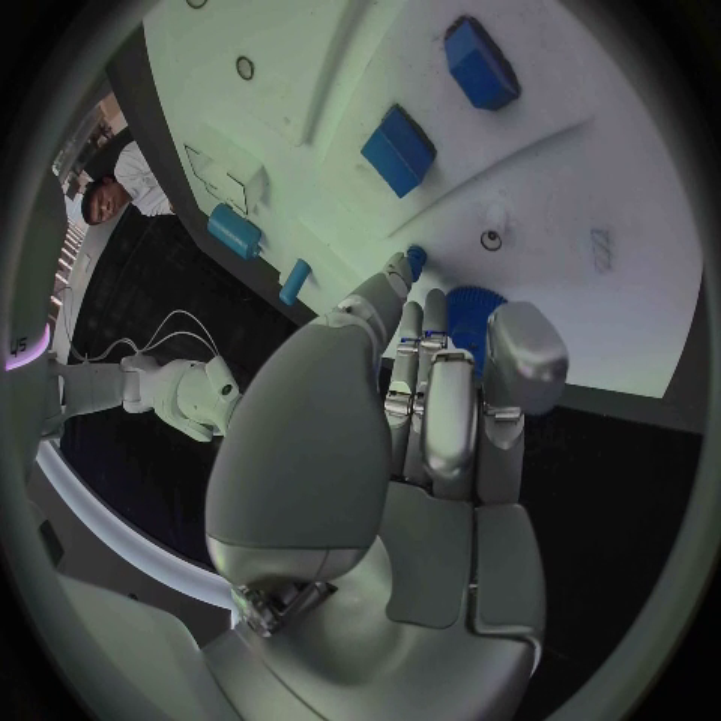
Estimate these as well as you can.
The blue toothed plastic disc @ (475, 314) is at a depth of 11.9cm.
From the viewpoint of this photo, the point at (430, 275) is 13.6cm away.
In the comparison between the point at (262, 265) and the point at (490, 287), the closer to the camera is the point at (490, 287).
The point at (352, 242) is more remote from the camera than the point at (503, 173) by 9.4cm.
